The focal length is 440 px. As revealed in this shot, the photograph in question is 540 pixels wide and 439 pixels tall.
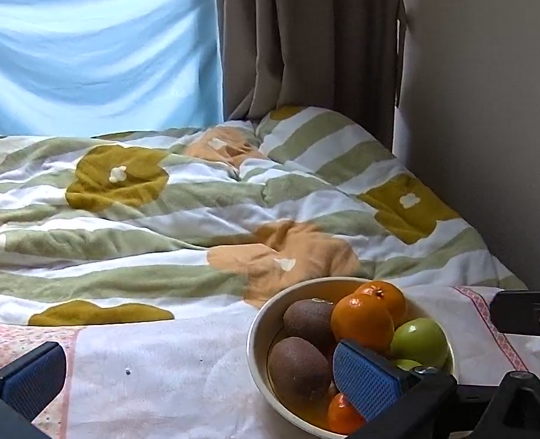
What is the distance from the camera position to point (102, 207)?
90.5 cm

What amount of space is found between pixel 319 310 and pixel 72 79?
1.321 metres

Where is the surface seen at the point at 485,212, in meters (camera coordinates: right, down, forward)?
(0.597, -0.027, 1.104)

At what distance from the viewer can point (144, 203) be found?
90.3cm

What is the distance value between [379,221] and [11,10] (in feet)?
4.321

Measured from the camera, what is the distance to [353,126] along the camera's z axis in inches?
46.29

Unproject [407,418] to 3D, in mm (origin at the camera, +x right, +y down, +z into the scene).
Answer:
(29, 38, 78)

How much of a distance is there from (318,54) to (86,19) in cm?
76.9

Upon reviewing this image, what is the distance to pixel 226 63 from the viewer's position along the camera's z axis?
4.246ft

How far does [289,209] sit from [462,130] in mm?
615

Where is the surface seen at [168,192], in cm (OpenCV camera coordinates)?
(-21.4, -5.8, 90.9)

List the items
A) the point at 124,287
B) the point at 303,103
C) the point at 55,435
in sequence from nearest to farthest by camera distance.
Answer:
the point at 55,435
the point at 124,287
the point at 303,103

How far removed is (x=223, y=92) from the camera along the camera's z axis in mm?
1368

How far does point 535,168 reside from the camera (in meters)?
0.904

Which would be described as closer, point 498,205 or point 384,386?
point 384,386

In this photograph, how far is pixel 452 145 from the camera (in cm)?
121.2

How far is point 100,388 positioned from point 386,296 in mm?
277

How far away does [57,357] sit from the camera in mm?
122

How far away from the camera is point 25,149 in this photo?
106.8 centimetres

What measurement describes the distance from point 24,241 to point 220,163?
488 millimetres

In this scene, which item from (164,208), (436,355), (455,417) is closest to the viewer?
(455,417)

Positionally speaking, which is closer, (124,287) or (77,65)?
(124,287)

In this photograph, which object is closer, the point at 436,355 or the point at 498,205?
the point at 436,355
